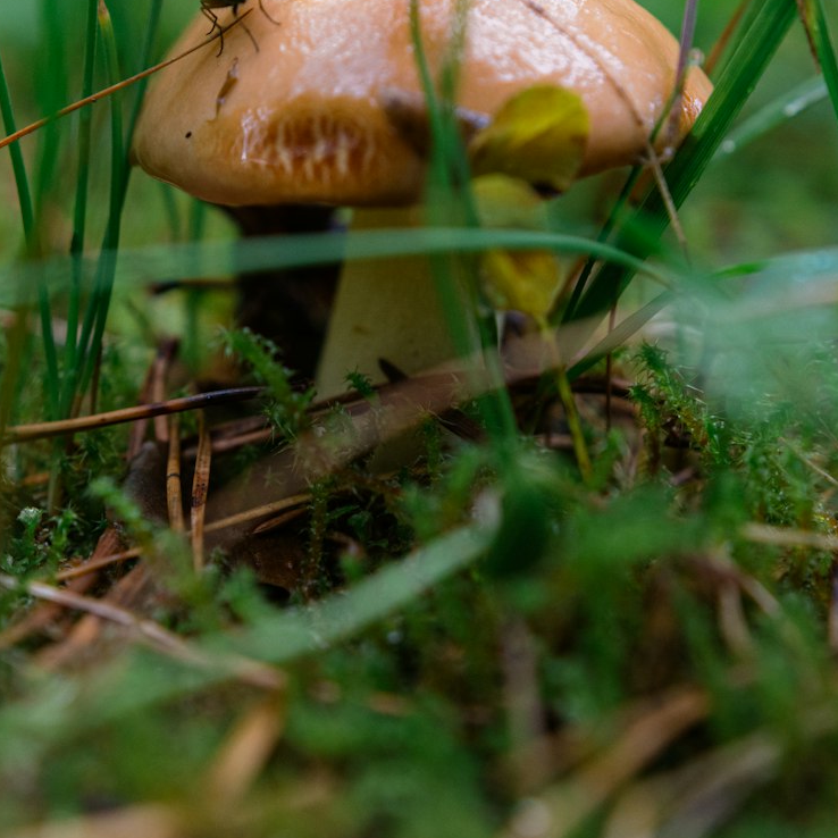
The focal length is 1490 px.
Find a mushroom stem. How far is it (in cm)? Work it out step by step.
Location: (394, 310)
Edge pixels: (336, 395), (421, 214)
Span in the image = √((421 - 336)² + (395 - 214)²) = 200 px
True span ≈ 2.2 cm
Depth = focal length × true span / span in the image = 1490 × 2.2 / 200 = 16.4 cm
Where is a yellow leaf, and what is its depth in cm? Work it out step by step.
Location: (516, 265)
Edge pixels: (496, 173), (534, 319)
Span in the image = √((534 - 496)² + (319 - 173)²) = 151 px
True span ≈ 1.4 cm
Depth = focal length × true span / span in the image = 1490 × 1.4 / 151 = 13.8 cm
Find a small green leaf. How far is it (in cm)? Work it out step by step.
Location: (534, 139)
Edge pixels: (471, 166), (587, 115)
Span in the image = √((587 - 471)² + (166 - 115)²) = 127 px
True span ≈ 1.1 cm
Depth = focal length × true span / span in the image = 1490 × 1.1 / 127 = 12.9 cm
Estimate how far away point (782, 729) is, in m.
0.107
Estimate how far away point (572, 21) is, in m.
0.135
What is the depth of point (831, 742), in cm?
10.8
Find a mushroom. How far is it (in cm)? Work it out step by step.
Location: (363, 94)
Edge pixels: (160, 176), (650, 17)
Span in the image = √((650 - 160)² + (176 - 17)²) = 515 px
True span ≈ 4.6 cm
Depth = focal length × true span / span in the image = 1490 × 4.6 / 515 = 13.3 cm
